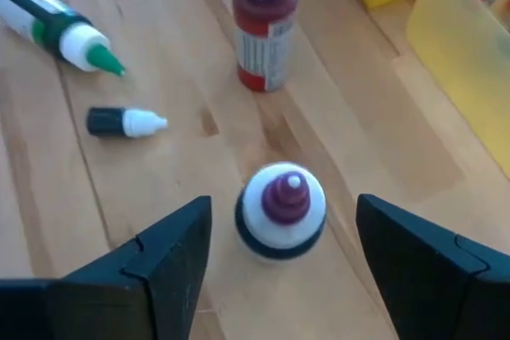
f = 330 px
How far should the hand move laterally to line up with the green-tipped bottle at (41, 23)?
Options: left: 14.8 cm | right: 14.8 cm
left: 14.8 cm
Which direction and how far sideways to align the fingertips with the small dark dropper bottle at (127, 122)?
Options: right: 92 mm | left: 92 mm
left: 92 mm
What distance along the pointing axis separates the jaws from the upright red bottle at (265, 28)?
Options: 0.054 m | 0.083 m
0.083 m
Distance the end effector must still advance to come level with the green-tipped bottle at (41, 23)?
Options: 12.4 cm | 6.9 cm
12.4 cm
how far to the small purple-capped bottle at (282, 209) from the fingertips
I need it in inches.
0.5 in.
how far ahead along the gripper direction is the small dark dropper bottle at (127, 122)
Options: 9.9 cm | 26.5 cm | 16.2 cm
9.9 cm
